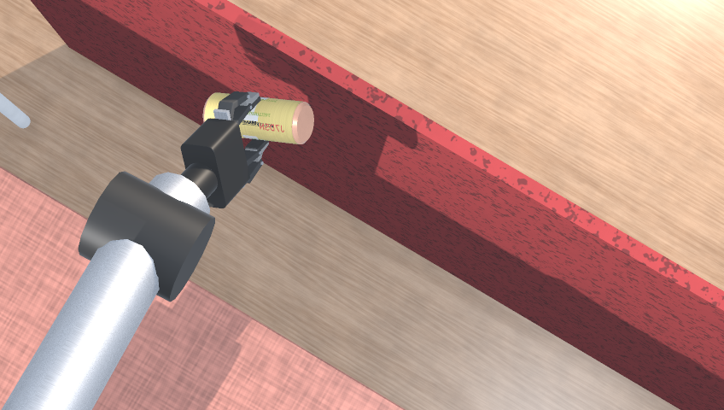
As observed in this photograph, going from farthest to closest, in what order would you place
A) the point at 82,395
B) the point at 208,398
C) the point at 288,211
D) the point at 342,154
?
1. the point at 288,211
2. the point at 342,154
3. the point at 208,398
4. the point at 82,395

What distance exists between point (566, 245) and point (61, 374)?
0.696m

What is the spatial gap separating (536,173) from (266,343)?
3.526ft

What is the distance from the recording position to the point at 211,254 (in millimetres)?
2838

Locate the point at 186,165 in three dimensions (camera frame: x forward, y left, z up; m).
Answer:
(1.677, 0.207, 0.047)

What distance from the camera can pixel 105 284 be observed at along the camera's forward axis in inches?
59.03

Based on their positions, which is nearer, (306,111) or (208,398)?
(306,111)

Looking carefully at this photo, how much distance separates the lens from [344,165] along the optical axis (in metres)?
2.264

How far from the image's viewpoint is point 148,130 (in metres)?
2.869

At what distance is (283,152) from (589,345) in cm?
68.1

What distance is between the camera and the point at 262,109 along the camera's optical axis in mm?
1748

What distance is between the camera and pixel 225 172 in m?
1.676

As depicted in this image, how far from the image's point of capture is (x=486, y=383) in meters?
2.810

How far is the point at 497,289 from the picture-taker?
2649 mm

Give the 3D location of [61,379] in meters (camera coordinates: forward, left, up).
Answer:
(1.435, 0.304, -0.176)

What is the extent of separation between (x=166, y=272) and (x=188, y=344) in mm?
420

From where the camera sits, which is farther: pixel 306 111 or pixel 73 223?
pixel 73 223

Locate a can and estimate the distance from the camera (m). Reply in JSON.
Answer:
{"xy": [271, 120], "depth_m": 1.739}
